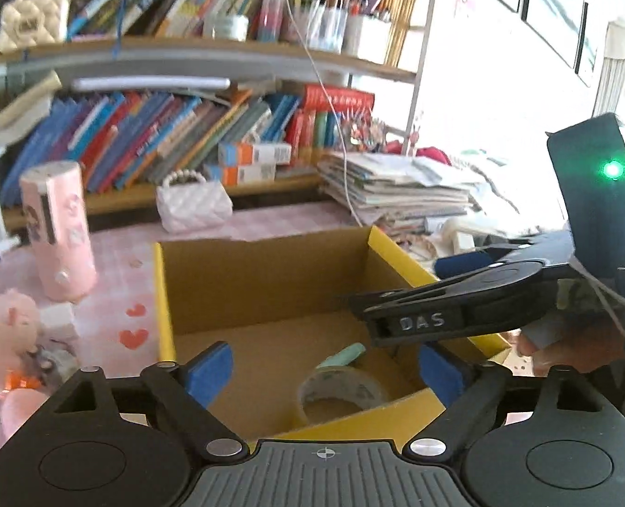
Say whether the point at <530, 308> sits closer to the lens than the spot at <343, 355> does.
Yep
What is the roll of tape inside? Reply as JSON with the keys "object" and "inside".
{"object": "roll of tape", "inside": "open cardboard box"}
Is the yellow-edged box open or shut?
The box is open at the top.
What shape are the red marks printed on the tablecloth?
They are heart-shaped.
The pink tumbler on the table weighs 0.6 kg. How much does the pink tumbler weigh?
The pink tumbler weighs 0.6 kg.
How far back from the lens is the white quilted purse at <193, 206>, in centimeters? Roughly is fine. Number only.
55
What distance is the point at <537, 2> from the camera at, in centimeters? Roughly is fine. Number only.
119
